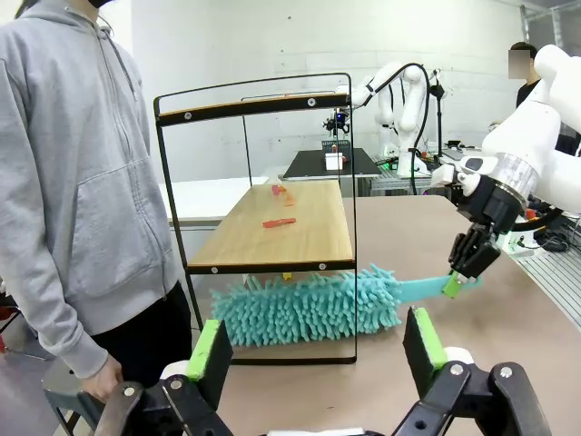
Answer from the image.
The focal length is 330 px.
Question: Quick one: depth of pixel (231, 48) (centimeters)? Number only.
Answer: 330.8

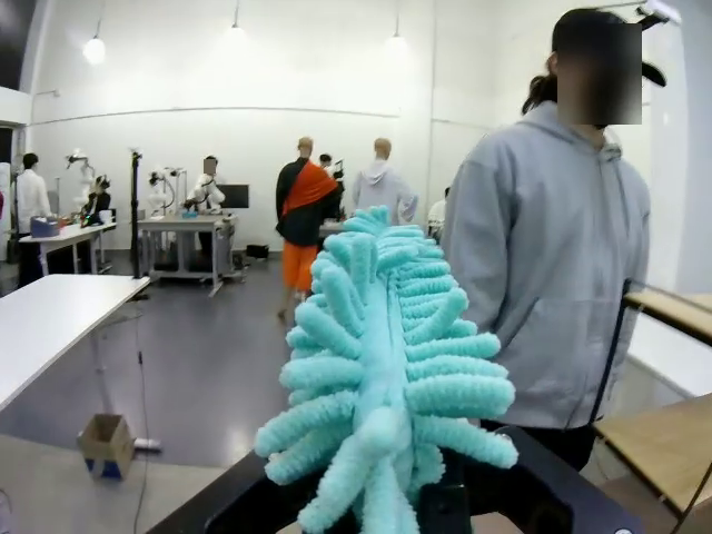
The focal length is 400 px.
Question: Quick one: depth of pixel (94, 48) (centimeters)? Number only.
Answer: 471.6

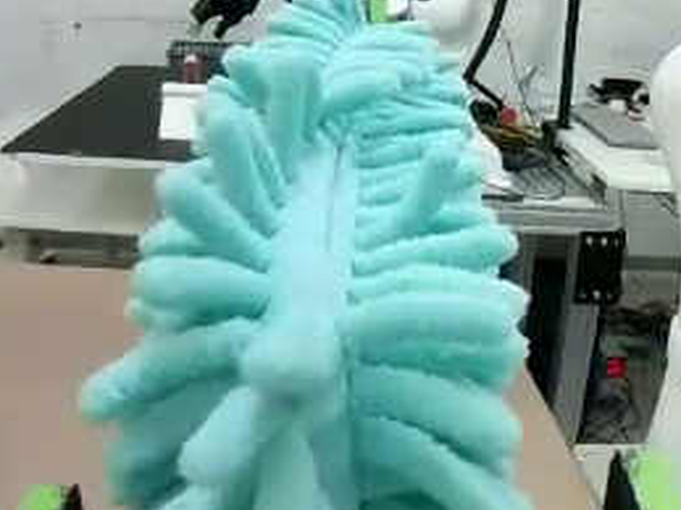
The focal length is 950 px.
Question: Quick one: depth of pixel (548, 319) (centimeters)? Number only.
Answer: 189.7

